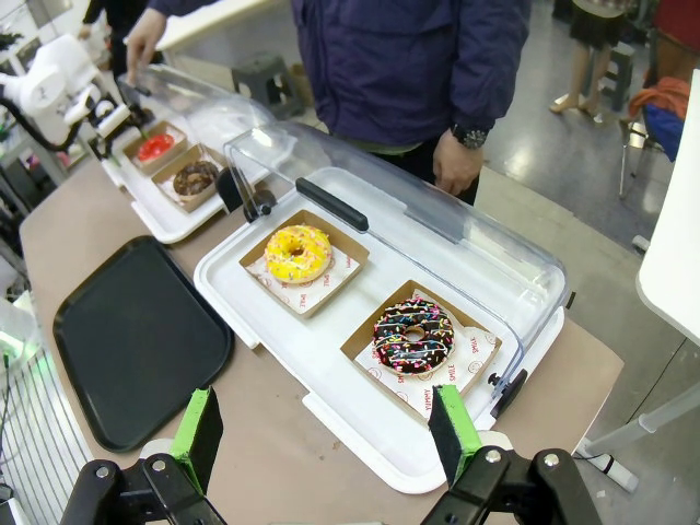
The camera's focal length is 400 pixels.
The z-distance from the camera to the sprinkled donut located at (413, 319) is 45.3 cm.
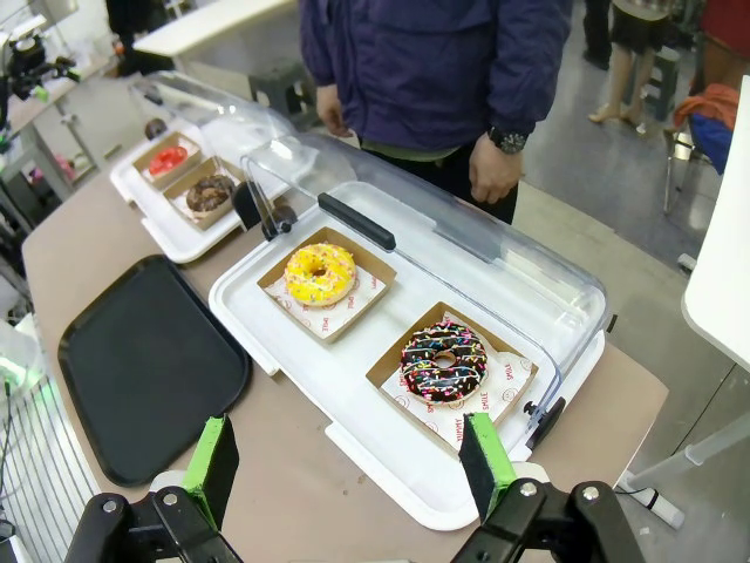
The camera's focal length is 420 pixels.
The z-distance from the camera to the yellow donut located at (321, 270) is 55.9 cm.
